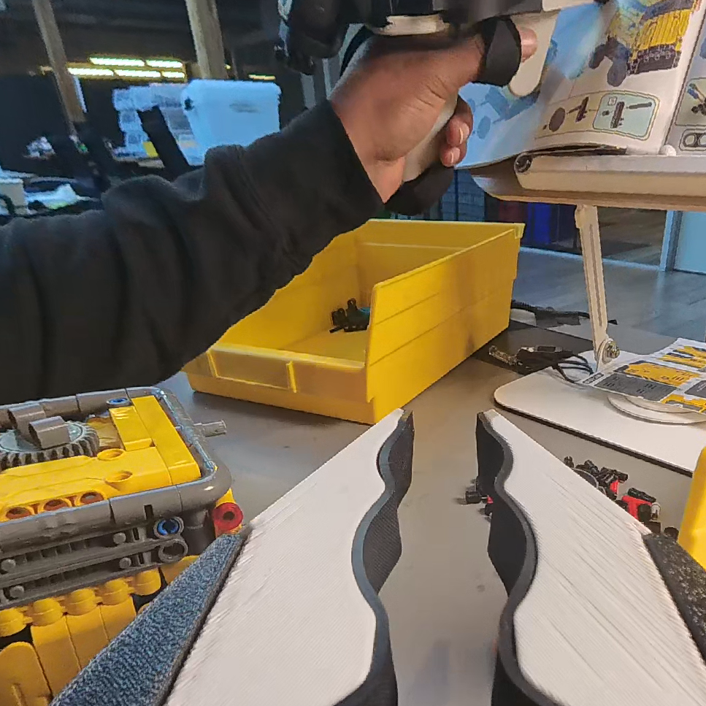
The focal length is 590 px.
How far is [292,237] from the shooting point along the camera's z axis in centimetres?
37.9

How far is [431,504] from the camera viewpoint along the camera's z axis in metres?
0.323

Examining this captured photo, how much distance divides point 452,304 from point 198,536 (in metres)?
0.354

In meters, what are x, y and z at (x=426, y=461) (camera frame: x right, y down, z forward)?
(0.049, 0.072, 0.372)

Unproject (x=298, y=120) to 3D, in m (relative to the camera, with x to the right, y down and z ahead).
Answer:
(-0.025, -0.124, 0.377)

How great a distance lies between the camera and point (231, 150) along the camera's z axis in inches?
14.93

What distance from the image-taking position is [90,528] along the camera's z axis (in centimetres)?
15.5

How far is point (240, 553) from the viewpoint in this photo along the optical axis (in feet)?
0.295

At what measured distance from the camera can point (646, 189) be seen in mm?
342

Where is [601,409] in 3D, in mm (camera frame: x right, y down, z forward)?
(184, 42, 409)

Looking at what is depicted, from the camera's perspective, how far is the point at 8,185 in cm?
218.3

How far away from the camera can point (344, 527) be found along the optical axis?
94 millimetres

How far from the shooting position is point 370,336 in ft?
1.294
